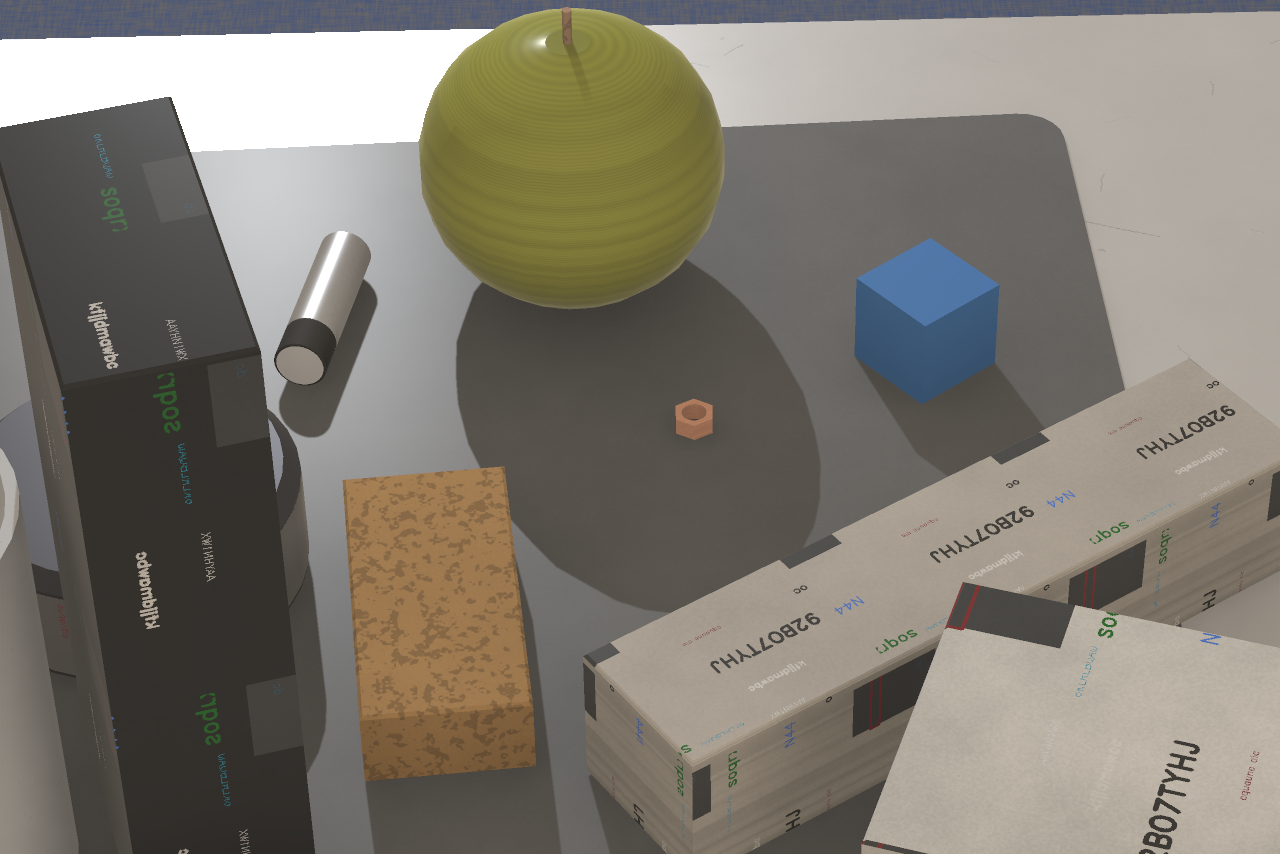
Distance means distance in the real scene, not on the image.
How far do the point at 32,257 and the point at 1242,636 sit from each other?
328 mm

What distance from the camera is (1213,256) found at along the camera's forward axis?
1.025 metres

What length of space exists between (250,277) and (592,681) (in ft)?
0.721

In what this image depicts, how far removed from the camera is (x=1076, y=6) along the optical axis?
7.401ft

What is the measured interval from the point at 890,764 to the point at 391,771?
0.118m

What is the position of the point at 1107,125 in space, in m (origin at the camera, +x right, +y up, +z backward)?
(0.135, 0.087, -1.072)

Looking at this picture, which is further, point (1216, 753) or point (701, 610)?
point (701, 610)

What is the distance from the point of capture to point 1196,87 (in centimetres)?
108.6

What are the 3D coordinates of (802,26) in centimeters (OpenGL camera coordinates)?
(4.9, 12.0, -111.3)

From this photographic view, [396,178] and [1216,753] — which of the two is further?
[396,178]

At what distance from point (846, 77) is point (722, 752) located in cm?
32.0

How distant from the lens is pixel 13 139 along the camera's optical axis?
2.547ft

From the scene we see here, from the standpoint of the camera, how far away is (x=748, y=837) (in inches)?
33.56

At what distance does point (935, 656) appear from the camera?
2.675 feet

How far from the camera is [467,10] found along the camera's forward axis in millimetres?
2264

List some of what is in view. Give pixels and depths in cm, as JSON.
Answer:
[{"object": "box", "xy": [437, 625], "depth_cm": 88.5}, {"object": "nut", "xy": [694, 412], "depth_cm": 97.3}]

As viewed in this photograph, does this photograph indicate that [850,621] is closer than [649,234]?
Yes

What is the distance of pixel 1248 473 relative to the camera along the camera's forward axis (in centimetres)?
89.5
